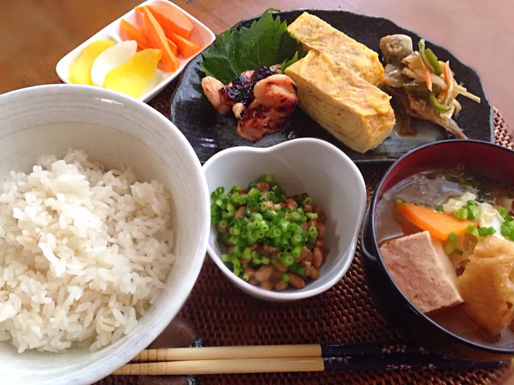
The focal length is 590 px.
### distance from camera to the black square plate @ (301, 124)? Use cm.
42.9

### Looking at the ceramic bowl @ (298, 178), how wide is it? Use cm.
8.6

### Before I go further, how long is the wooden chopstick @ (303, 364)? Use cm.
19.8

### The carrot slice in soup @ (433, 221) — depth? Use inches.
12.2

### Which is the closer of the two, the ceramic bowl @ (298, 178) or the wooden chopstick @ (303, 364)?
wooden chopstick

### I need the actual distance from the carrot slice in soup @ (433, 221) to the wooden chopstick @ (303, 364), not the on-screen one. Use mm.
100

